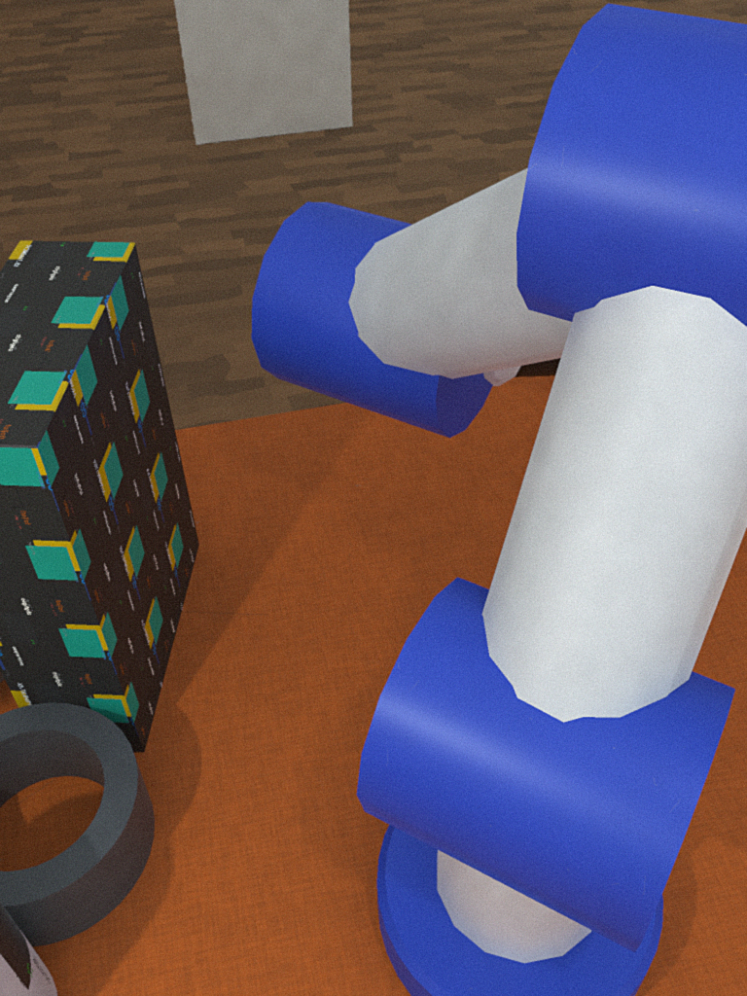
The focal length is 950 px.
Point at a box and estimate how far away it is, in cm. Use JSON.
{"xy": [88, 486], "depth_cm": 43.7}
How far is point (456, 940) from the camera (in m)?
0.431
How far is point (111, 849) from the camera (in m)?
0.451
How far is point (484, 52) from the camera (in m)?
3.491
